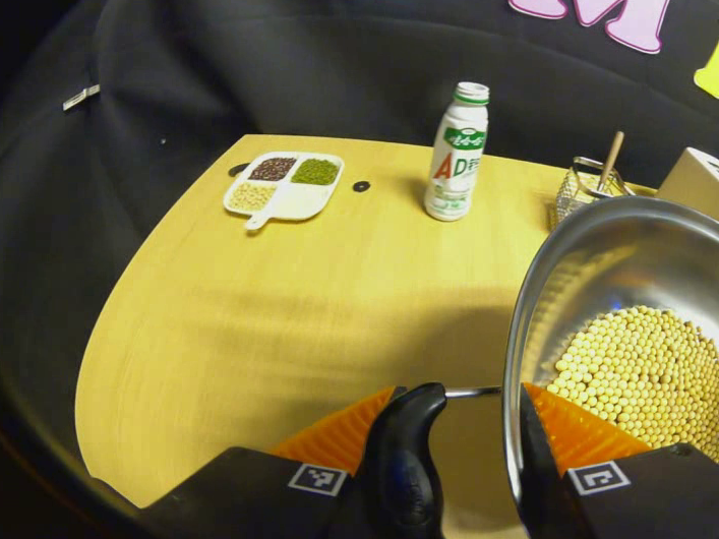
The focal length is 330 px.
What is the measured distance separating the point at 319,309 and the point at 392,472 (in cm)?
26.3

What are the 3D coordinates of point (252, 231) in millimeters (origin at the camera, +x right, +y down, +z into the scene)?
(-146, -54, 420)

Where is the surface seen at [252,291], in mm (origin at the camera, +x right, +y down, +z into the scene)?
(-123, 29, 357)

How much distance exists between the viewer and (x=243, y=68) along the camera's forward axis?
18.92 inches

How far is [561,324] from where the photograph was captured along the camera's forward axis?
170 millimetres

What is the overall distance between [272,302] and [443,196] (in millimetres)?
252

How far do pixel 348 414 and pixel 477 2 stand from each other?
0.626 meters

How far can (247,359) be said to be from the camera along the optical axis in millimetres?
301

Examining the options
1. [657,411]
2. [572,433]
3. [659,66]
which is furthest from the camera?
[659,66]

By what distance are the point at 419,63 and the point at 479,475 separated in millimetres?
657

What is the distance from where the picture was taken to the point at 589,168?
52.0 centimetres

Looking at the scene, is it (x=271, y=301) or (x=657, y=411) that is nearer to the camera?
(x=657, y=411)

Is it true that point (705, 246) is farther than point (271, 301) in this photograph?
No

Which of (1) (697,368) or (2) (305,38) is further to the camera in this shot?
(2) (305,38)

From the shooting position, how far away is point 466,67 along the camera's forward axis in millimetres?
448

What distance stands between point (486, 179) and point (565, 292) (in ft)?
1.262

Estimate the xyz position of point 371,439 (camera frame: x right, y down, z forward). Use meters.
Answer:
(0.000, 0.064, 0.096)

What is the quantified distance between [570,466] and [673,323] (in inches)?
8.08

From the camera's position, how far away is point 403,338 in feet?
1.018

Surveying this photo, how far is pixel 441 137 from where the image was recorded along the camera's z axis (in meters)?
0.337

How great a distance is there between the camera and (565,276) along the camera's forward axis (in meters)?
0.158

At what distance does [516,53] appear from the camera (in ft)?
1.312

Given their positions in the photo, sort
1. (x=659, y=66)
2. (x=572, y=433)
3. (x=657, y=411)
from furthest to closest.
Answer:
1. (x=659, y=66)
2. (x=657, y=411)
3. (x=572, y=433)
